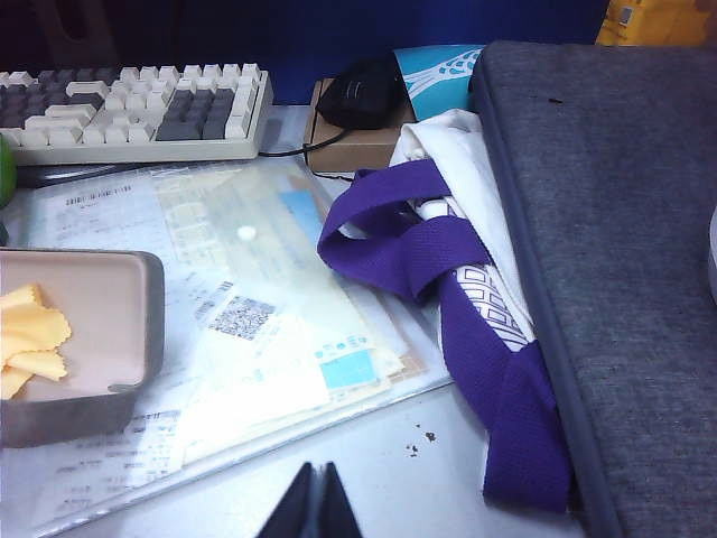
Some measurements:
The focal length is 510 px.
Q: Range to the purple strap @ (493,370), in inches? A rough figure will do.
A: Estimated at 9 inches.
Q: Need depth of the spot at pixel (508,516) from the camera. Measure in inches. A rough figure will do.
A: The depth is 8 inches.
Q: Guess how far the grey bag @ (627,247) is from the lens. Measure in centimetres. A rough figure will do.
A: It's about 25 centimetres away.
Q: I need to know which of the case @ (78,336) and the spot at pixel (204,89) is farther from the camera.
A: the spot at pixel (204,89)
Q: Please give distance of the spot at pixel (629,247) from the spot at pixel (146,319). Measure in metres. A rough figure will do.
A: Roughly 0.23 metres.
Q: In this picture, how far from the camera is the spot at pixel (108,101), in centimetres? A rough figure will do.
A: 48 centimetres, roughly.
